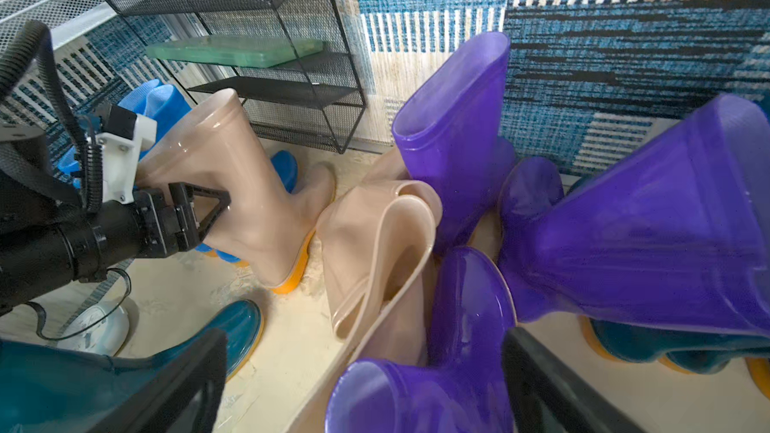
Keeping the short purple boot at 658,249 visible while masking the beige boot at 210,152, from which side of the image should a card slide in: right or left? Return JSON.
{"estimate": "left"}
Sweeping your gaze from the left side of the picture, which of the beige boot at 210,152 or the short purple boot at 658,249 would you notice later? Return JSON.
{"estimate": "the short purple boot"}
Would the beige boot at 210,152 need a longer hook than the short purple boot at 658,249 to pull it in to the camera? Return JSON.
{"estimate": "yes"}
